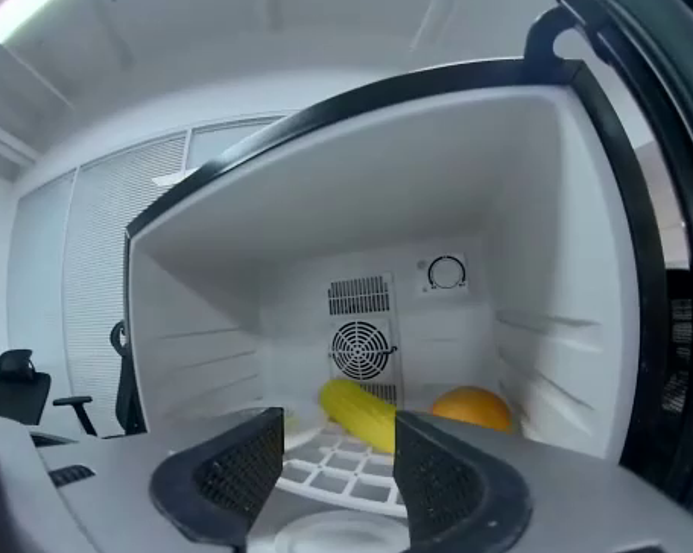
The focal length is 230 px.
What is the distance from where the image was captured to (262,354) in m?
0.35

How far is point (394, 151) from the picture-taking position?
0.404 feet

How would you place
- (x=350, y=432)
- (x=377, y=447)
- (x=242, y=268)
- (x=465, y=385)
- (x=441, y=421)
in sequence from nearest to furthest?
1. (x=441, y=421)
2. (x=377, y=447)
3. (x=350, y=432)
4. (x=465, y=385)
5. (x=242, y=268)

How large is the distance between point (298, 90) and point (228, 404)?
6.417 feet

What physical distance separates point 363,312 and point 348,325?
0.03 meters

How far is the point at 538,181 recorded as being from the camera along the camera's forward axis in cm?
10.6

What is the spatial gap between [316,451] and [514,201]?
0.28 meters

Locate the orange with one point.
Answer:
[470,410]

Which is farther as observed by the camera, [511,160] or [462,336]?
[462,336]

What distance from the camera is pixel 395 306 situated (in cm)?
29.5

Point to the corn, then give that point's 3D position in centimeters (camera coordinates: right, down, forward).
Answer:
[360, 410], at (1.6, 13.9, 21.4)

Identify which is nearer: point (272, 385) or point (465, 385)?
point (465, 385)

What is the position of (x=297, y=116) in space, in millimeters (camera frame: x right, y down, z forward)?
(-28, -94, 120)

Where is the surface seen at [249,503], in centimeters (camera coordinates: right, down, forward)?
(-3.4, 7.9, 5.4)

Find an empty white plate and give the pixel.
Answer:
(338, 547)

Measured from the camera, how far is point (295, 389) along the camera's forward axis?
13.22 inches

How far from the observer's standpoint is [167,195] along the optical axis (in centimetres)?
16.8

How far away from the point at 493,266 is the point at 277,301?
30.5 centimetres

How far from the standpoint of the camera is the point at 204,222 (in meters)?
0.18

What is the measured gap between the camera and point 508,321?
194 mm
